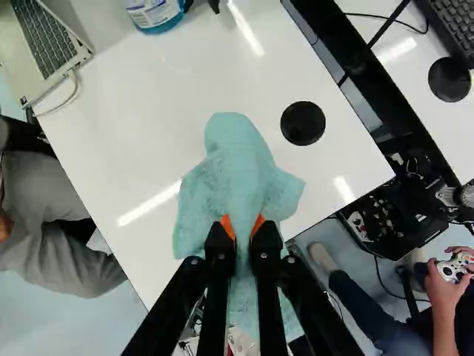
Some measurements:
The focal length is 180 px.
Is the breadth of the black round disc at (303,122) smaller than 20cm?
yes
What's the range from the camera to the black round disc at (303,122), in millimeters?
350mm
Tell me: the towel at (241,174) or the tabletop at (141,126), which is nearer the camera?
the towel
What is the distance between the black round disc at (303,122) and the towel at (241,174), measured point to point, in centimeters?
25.8cm
